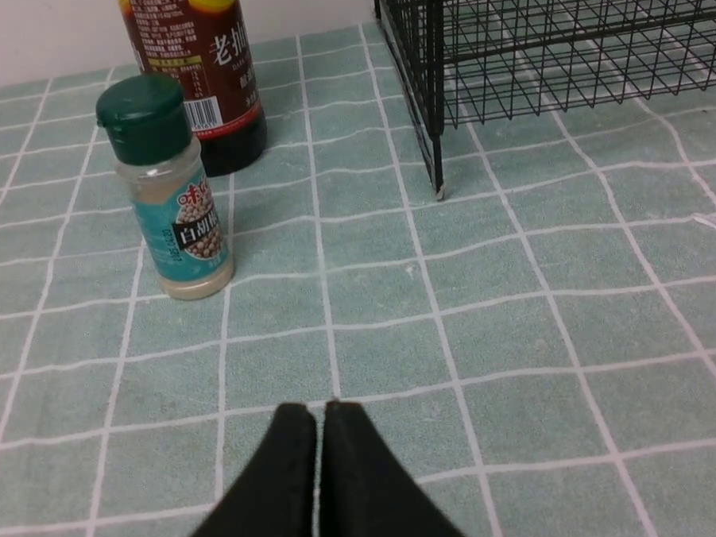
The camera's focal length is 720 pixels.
1. Would you mind estimating how wide the shaker is in metres?
approximately 0.034 m
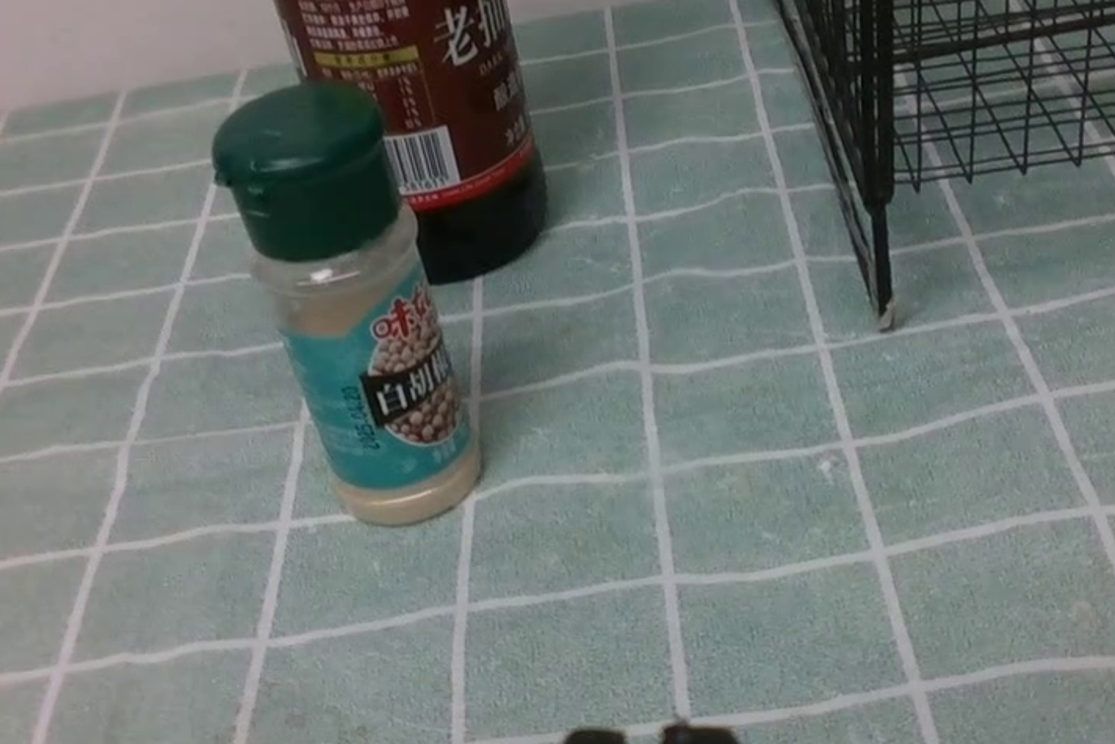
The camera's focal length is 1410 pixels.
2. Would you mind estimating how wide the green-capped shaker is in metres?
approximately 0.034 m
